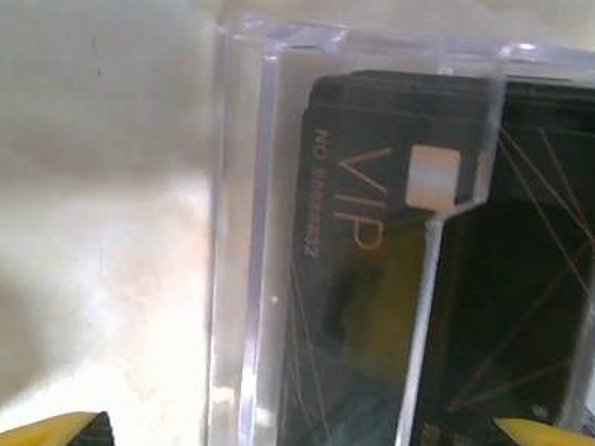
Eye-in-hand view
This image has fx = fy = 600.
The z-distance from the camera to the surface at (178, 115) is 4 in.
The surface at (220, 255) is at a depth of 5 in.
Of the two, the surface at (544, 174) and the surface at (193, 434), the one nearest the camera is the surface at (544, 174).
